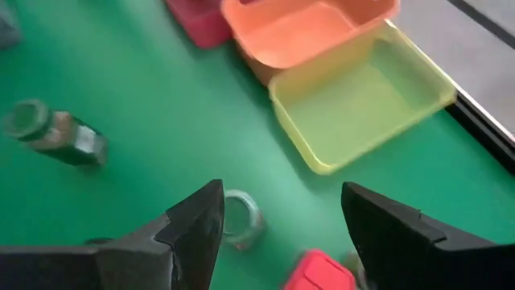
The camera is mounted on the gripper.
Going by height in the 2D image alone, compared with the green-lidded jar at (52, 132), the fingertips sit lower.
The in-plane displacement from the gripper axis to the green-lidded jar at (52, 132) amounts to 23.1 cm left and 2.7 cm down.
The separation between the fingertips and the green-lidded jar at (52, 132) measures 28.6 cm.
